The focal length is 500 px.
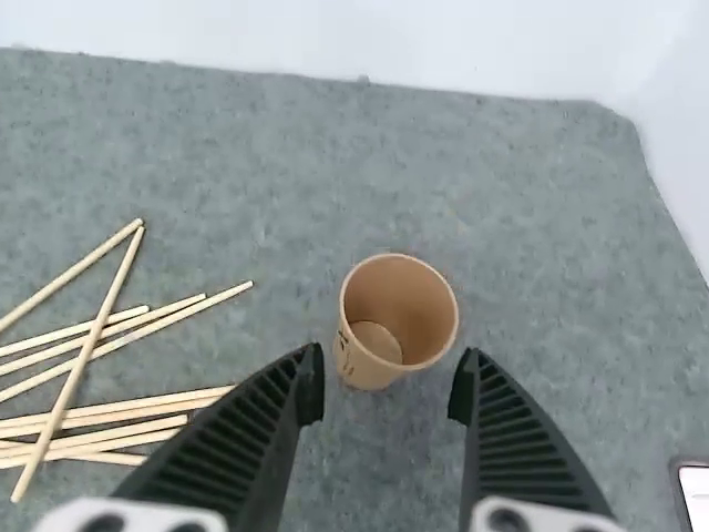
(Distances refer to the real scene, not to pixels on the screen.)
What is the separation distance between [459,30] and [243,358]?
0.352m

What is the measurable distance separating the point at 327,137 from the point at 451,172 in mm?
118

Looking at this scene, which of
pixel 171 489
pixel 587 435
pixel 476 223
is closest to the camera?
pixel 171 489

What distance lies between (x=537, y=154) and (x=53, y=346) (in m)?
0.442

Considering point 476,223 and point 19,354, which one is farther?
point 476,223

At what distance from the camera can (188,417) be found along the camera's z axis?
32.1cm

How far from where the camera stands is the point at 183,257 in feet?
1.220

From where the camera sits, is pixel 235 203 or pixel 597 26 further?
pixel 597 26

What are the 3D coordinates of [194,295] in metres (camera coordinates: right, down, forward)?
(-0.110, 0.025, 0.359)

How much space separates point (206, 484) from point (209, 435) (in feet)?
0.039

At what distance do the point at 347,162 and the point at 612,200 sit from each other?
0.259 metres

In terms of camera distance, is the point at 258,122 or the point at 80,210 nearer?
the point at 80,210

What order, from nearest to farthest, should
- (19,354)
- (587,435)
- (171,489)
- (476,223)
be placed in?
(171,489)
(19,354)
(587,435)
(476,223)

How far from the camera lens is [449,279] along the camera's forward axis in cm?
41.0

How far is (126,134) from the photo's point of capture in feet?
1.367

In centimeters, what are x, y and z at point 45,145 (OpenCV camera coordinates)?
(-23.8, -8.9, 39.7)

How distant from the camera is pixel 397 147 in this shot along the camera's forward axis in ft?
1.533

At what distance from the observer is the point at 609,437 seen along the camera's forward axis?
1.219 ft

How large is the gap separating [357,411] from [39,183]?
0.950 feet

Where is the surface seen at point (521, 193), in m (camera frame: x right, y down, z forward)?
(0.160, -0.062, 0.469)

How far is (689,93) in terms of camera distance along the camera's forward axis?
1.542 feet

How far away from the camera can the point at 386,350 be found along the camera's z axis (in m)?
0.368

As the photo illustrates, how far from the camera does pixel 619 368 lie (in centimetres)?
40.0
